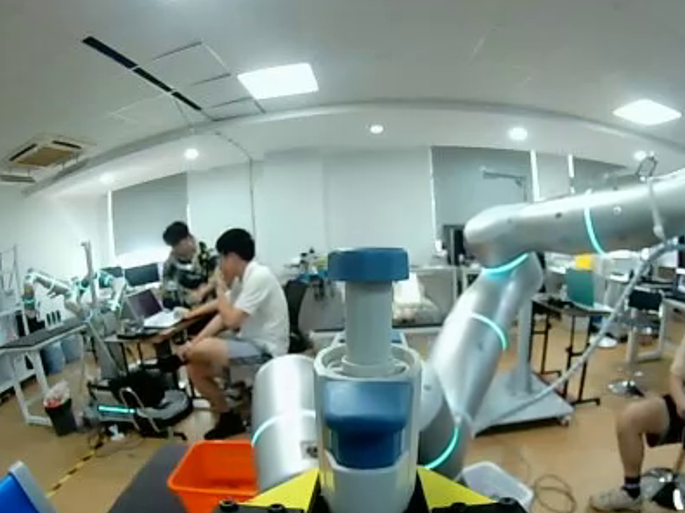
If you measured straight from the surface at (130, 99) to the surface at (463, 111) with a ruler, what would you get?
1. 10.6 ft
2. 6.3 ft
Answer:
1. 10.6 ft
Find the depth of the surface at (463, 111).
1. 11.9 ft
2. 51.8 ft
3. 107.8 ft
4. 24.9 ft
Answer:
1. 11.9 ft
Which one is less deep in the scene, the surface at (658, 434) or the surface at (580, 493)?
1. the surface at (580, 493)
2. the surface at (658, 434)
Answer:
2. the surface at (658, 434)
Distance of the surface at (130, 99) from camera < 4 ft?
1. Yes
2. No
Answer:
2. No
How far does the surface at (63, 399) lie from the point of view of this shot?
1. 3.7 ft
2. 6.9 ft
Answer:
2. 6.9 ft
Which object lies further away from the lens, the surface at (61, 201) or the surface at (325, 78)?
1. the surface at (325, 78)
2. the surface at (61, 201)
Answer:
2. the surface at (61, 201)
